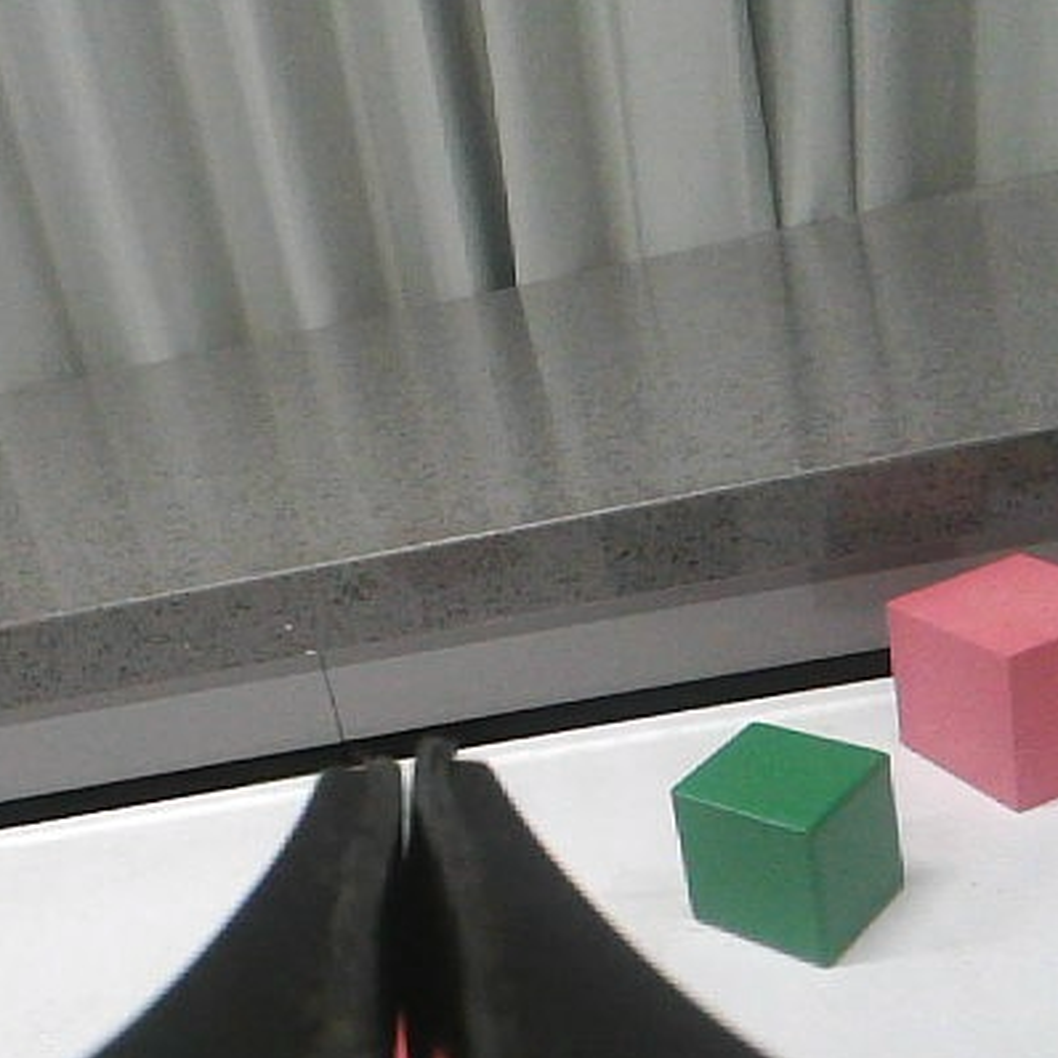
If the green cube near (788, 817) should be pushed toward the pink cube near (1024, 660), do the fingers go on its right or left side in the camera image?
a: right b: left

b

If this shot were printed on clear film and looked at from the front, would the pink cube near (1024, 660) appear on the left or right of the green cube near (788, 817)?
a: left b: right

b

